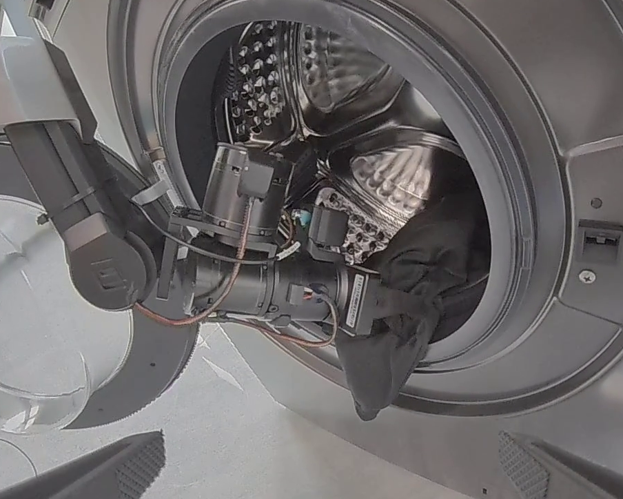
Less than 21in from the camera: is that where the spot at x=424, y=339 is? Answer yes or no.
yes
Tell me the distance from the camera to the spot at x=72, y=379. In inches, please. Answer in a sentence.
It's about 15.7in away.
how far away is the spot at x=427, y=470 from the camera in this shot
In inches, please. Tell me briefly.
Approximately 17.5in.
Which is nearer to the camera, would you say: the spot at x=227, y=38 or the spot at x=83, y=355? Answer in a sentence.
The spot at x=227, y=38 sits closer.
